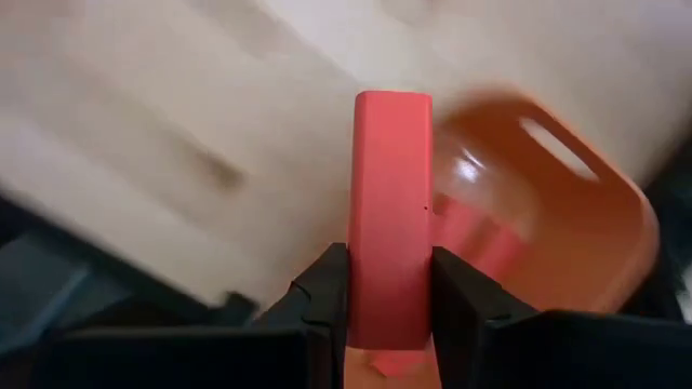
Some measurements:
1. Figure out the length of the red block at pixel [391, 185]. Measure in inches.
About 3.0 inches.
2. width of the red block at pixel [391, 185] (inches)?
About 0.9 inches.
3. Let me know the depth of the red block at pixel [391, 185]. Measure in inches.
About 4.1 inches.
4. Camera distance of the orange tray at pixel [585, 216] (inches)?
About 8.5 inches.
